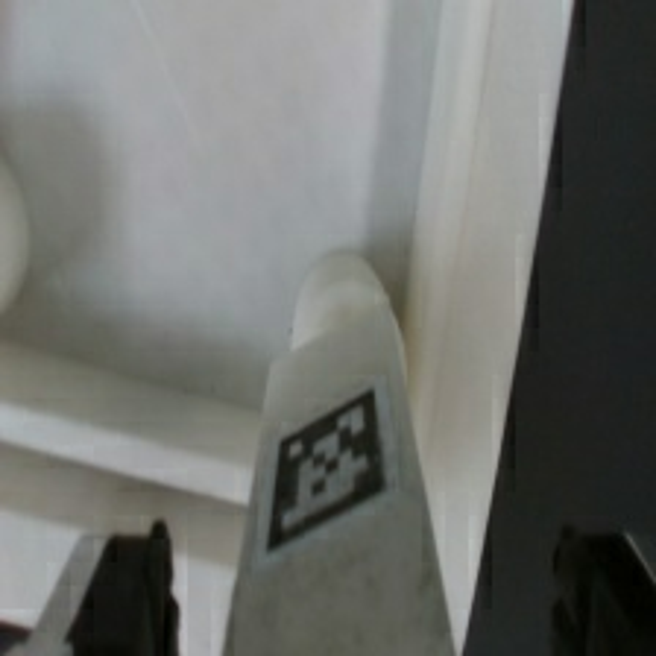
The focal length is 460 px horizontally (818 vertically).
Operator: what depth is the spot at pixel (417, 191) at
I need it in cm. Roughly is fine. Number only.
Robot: 15
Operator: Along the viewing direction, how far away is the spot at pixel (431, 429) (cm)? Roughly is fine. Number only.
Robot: 13
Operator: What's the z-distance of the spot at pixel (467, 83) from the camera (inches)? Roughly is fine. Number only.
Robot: 5
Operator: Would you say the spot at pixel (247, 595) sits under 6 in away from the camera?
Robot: Yep
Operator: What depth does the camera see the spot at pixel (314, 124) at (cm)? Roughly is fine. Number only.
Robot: 14
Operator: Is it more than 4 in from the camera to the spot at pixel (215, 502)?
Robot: Yep
